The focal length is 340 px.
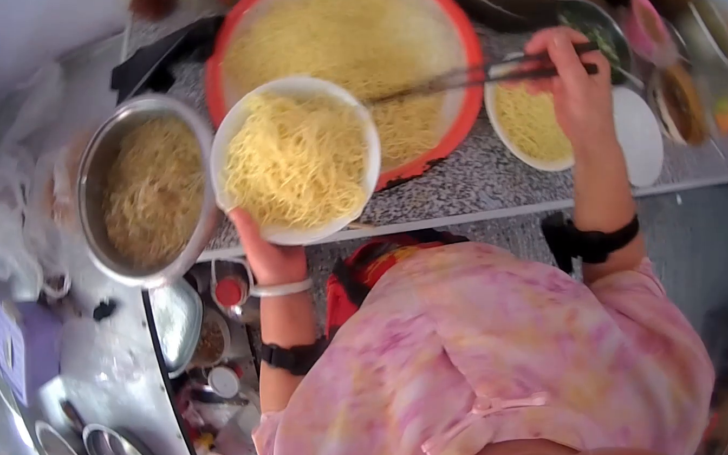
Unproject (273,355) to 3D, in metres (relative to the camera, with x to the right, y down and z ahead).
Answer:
(-0.103, 0.147, 0.353)

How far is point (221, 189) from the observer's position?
0.360m

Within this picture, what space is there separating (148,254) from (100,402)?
0.577 meters

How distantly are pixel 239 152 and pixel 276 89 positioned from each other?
9.2cm

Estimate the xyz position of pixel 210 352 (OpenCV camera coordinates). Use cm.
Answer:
(-58.0, 47.9, 111.6)

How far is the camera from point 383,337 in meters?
0.262

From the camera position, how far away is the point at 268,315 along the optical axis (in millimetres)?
363

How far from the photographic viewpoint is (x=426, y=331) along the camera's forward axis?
0.245 m

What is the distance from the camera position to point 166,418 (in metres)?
0.586

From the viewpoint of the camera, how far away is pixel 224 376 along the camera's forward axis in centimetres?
111.2

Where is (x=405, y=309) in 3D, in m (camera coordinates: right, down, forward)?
(0.036, 0.070, 0.278)

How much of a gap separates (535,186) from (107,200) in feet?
2.373

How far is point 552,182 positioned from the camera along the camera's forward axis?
0.521 meters

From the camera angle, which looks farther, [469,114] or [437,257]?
[469,114]

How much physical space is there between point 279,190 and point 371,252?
0.785 feet

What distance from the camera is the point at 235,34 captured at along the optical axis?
0.474 metres

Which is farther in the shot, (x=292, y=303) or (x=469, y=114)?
(x=469, y=114)

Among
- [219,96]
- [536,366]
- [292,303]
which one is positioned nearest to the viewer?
[536,366]

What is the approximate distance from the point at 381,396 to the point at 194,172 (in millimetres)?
390

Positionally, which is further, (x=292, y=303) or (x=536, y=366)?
(x=292, y=303)

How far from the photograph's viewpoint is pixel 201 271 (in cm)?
113.2

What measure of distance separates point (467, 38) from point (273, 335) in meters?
0.541

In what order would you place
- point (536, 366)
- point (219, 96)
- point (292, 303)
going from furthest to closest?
point (219, 96) > point (292, 303) > point (536, 366)
